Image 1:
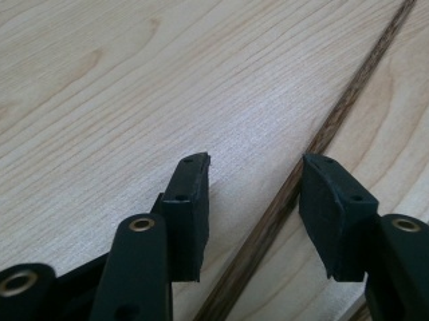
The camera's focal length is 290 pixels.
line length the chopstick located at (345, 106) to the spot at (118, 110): 10.0 cm
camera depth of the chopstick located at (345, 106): 12.6 cm
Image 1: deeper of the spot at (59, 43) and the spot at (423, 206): the spot at (59, 43)
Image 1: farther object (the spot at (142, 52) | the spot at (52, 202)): the spot at (142, 52)
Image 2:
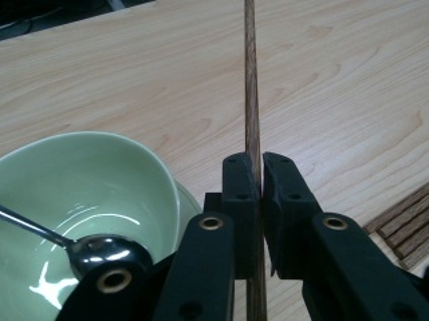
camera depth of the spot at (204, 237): 6.7 cm
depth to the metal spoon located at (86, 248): 17.1 cm
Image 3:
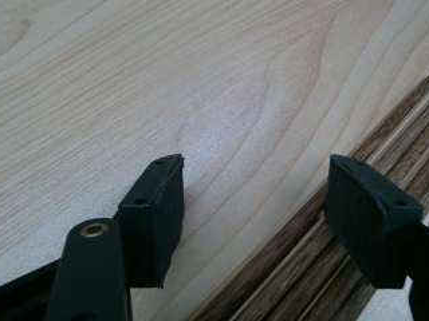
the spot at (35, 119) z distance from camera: 12.2 cm
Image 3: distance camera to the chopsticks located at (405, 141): 11.9 cm
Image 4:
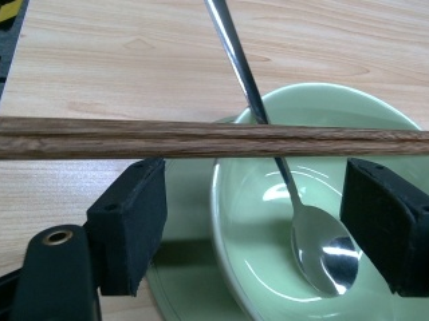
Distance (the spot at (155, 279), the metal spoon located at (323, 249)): 8.4 cm
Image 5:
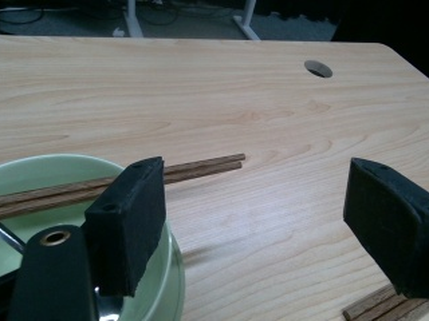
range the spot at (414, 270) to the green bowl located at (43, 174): 18.7 cm
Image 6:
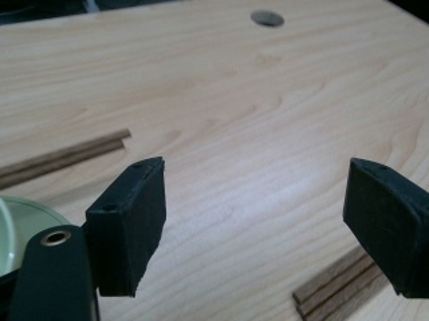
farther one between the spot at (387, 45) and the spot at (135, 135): the spot at (387, 45)
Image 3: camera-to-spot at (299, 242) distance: 10.1 cm
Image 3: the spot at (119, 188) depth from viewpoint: 11.0 cm
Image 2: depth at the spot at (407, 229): 20.4 cm
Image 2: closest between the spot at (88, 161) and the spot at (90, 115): the spot at (88, 161)
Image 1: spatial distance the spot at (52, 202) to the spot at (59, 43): 8.4 cm
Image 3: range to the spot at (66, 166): 11.4 cm
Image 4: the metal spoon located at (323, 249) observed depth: 13.9 cm
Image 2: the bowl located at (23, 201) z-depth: 17.9 cm
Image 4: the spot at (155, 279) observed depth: 14.7 cm
